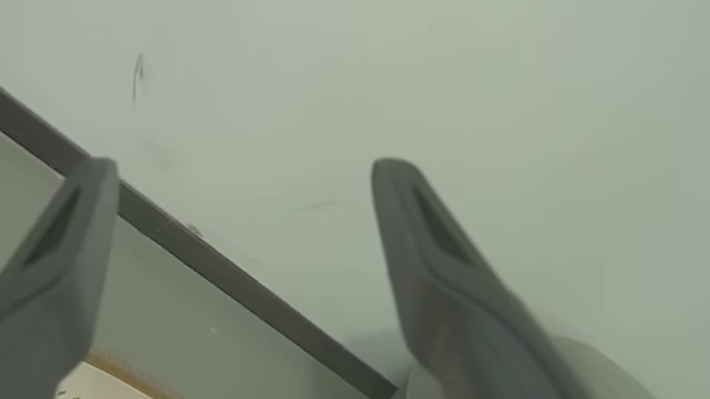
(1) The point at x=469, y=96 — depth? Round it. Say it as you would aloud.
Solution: sixty-six centimetres
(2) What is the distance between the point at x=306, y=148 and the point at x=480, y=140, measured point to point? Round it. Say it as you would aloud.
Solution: eighteen centimetres
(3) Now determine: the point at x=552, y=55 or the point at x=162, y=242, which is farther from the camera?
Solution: the point at x=162, y=242
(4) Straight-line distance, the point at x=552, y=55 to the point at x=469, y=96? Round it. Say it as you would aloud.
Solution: nine centimetres
